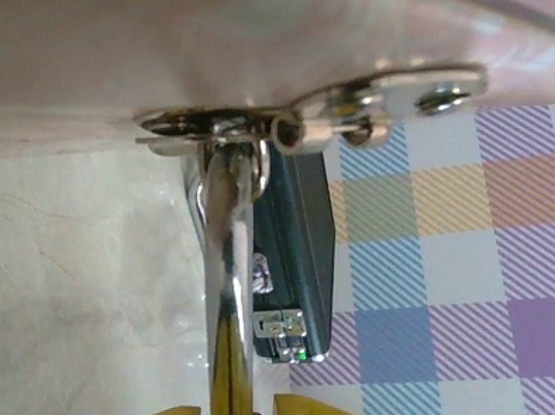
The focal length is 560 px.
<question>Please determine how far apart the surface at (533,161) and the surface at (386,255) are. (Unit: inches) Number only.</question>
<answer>8.5</answer>
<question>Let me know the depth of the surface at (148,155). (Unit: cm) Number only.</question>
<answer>30.4</answer>
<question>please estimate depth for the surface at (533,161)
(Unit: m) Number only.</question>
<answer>0.716</answer>
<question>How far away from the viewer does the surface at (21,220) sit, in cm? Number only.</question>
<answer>18.7</answer>
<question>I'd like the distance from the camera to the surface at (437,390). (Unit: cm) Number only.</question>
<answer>65.4</answer>
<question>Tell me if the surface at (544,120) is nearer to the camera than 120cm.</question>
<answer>yes</answer>
